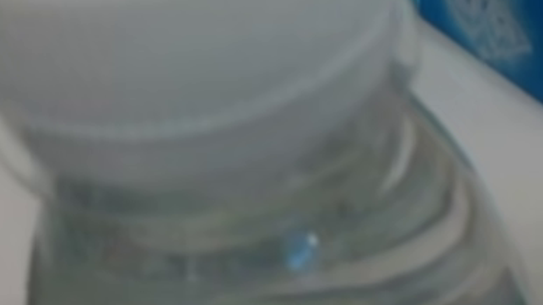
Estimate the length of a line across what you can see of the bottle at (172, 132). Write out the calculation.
Real size ≈ 13.5 cm
Endpoints: (19, 176), (409, 64)
Apparent size = √((409 − 19)² + (176 − 64)²) = 406 px
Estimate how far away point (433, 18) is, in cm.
30.2
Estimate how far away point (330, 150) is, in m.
0.27
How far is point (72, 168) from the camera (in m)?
0.28
